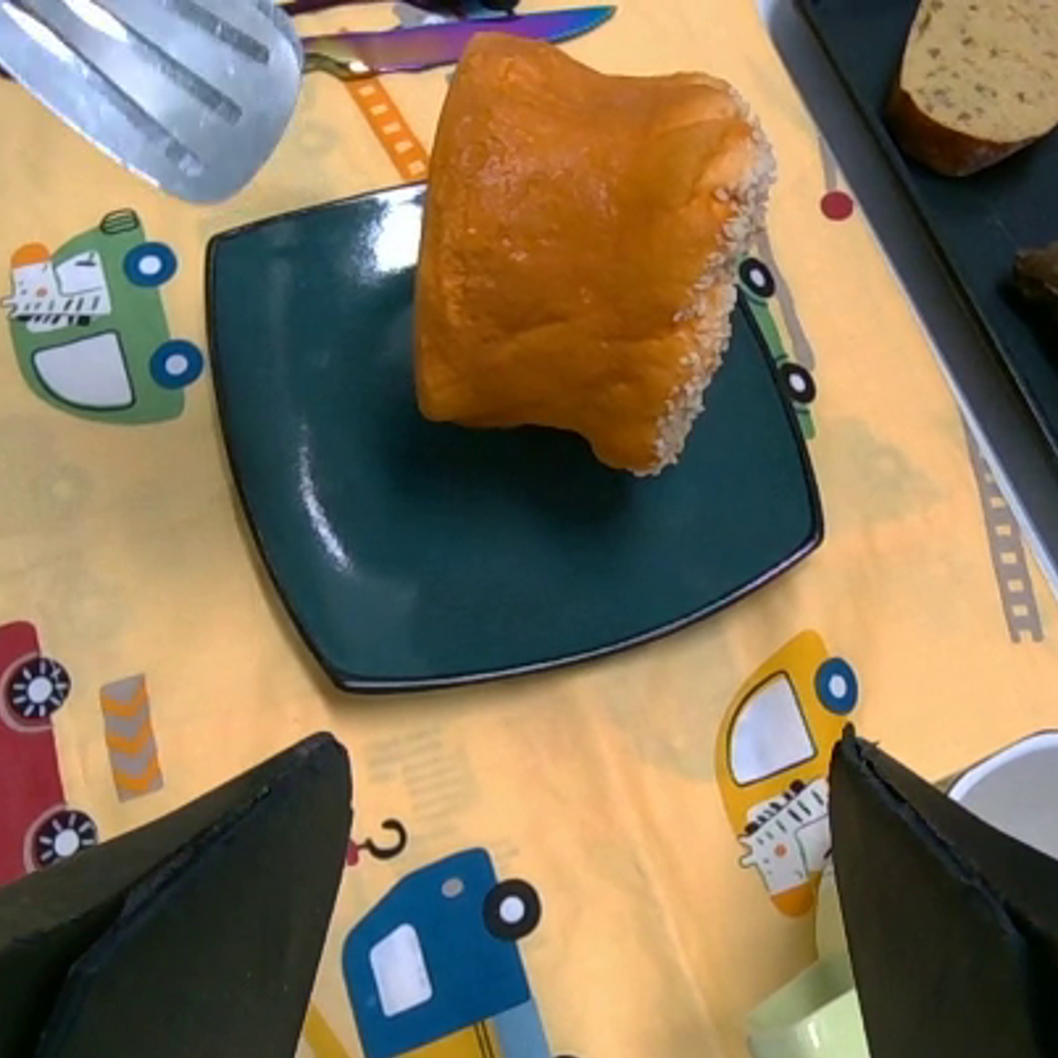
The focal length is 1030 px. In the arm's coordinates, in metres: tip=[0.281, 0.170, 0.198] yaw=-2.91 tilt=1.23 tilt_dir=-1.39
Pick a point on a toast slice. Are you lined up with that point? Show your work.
Toast slice: at (990, 67)
Going straight down, the gripper lands at: (522, 894)
Error right in the picture ≈ 0.176 m
Error up in the picture ≈ 0.331 m
Picture right, in the arm's axes = (cos(yaw), sin(yaw)) = (cos(-2.91), sin(-2.91)) = (-0.973, -0.230)
Picture up, in the arm's axes = (-sin(yaw), cos(yaw)) = (0.230, -0.973)
Move = error right × picture right + error up × picture up = 0.176 × (-0.973, -0.230) + 0.331 × (0.230, -0.973) = (-0.095, -0.363) m
New position = tip + move = (0.281, 0.170) + (-0.095, -0.363) = (0.186, -0.193) m
Distance to move = √((-0.095)² + (-0.363)²) = 0.375 m
Lined up (within 0.02 m)? 0.375 ≥ 0.02, so no
